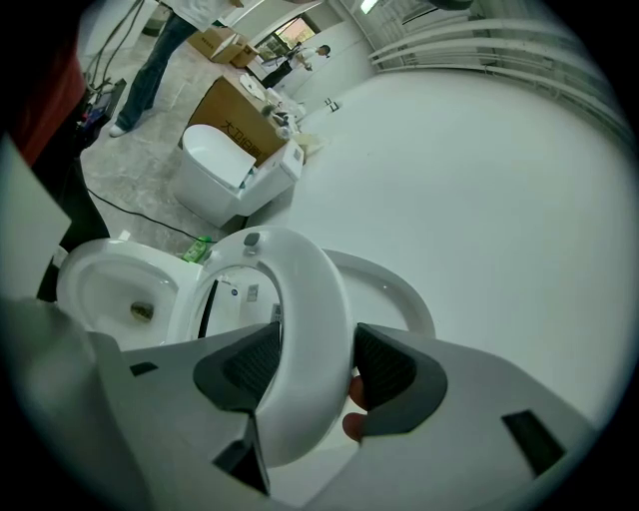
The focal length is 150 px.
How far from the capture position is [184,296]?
1.120 ft

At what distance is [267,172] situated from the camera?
647 millimetres

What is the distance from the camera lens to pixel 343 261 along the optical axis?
0.303 meters

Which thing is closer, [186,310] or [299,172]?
[186,310]

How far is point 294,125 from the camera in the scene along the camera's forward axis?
0.944m

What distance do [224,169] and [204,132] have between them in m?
0.268

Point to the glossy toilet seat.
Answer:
(300, 289)

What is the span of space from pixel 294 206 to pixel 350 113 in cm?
123.5

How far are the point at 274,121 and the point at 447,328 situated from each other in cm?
127.7

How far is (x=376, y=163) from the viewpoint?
0.548 meters

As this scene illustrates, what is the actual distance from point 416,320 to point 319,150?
115.9cm

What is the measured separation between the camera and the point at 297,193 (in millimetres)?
816

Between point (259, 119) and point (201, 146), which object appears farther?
point (259, 119)

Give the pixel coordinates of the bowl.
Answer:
(100, 274)

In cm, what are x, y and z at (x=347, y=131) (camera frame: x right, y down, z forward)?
(20.9, -86.2, 89.7)

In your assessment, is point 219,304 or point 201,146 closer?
point 219,304

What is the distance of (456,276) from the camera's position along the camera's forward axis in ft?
0.788

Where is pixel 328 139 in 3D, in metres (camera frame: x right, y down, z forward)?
(0.080, -0.872, 1.005)

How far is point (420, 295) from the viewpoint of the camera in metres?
0.213
